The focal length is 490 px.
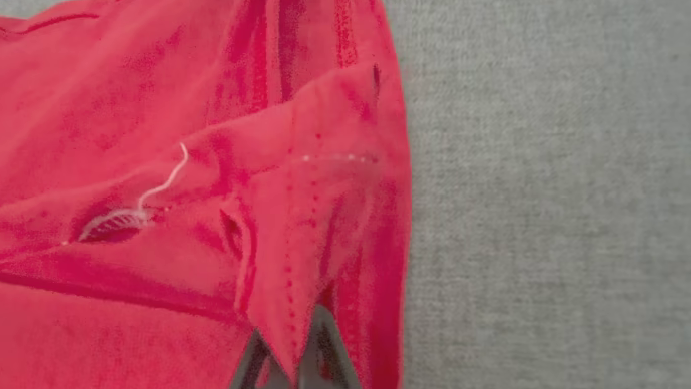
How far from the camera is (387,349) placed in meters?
0.108

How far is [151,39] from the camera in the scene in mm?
160

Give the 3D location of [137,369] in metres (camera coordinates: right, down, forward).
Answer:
(-0.049, 0.042, 0.110)

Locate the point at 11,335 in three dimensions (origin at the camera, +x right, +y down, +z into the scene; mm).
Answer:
(-89, 37, 119)

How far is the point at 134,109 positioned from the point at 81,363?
0.080 meters

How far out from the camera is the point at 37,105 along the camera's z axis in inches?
6.47

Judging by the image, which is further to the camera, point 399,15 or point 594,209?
point 399,15

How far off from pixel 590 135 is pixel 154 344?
0.405ft

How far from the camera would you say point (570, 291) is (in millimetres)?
116

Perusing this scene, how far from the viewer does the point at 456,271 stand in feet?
0.399

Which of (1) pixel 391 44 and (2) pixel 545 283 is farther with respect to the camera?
(1) pixel 391 44

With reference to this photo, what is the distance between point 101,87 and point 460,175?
0.375 ft

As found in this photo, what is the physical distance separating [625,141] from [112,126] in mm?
146

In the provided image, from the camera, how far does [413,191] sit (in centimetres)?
13.5

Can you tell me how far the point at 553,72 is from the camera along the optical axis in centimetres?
15.3

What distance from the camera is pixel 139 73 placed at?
0.157 m
